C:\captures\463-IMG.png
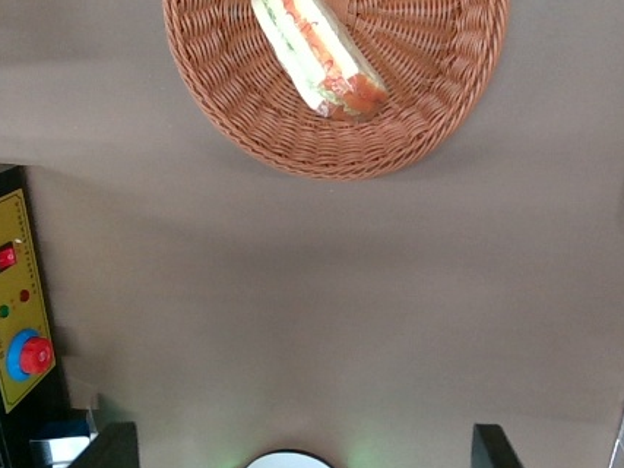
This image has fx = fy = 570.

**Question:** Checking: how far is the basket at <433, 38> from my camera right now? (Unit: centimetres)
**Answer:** 51.4 centimeters

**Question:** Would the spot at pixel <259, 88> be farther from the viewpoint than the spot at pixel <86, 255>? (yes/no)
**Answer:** No

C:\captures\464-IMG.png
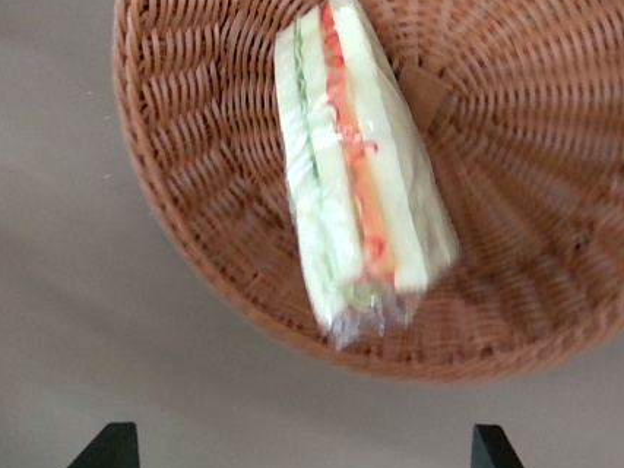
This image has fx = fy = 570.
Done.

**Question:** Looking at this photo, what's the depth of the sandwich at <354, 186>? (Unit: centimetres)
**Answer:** 22.3 centimeters

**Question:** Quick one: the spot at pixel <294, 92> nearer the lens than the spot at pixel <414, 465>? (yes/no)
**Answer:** Yes

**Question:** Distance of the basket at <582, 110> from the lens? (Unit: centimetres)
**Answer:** 27.1 centimeters

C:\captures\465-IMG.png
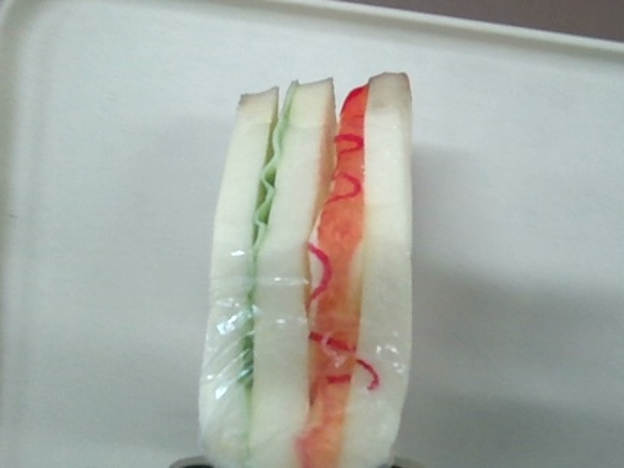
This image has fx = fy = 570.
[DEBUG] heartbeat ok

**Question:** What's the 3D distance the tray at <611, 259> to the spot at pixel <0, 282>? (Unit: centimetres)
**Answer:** 26.3 centimeters

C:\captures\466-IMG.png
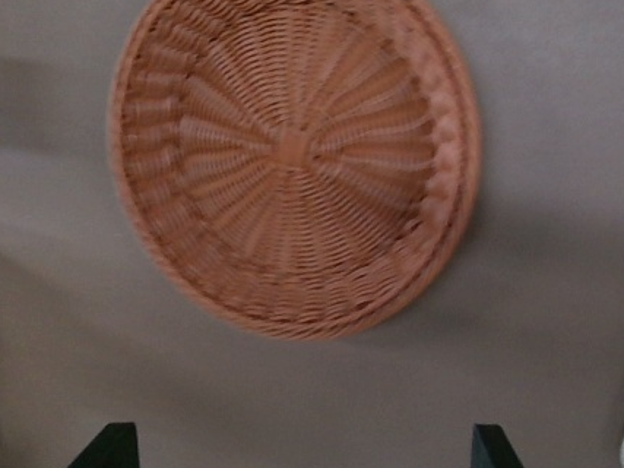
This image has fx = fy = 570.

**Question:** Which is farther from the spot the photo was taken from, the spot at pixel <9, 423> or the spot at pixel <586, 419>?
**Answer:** The spot at pixel <9, 423>

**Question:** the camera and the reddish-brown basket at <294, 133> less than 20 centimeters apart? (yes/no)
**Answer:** No

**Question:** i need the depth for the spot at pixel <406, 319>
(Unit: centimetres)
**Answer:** 47.2 centimeters

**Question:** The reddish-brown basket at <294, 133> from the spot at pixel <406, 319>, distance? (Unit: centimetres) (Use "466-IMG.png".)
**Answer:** 17.9 centimeters

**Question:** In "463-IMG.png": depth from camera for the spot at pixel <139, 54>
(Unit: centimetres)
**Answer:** 57.6 centimeters

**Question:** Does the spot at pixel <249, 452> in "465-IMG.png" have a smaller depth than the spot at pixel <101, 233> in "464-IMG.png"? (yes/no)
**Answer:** Yes

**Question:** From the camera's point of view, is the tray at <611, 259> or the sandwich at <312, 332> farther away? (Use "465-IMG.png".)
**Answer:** The tray

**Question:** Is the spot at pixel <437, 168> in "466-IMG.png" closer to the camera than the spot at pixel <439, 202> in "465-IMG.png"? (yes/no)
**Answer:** No

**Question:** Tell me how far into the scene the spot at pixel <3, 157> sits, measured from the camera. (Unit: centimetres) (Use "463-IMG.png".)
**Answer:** 64.3 centimeters

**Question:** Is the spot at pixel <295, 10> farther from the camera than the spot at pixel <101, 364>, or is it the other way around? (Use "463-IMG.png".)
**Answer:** The spot at pixel <101, 364>

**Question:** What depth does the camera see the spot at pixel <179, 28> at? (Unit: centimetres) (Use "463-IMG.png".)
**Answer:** 50.9 centimeters

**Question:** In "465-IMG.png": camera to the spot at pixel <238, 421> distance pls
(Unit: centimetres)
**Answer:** 10.9 centimeters

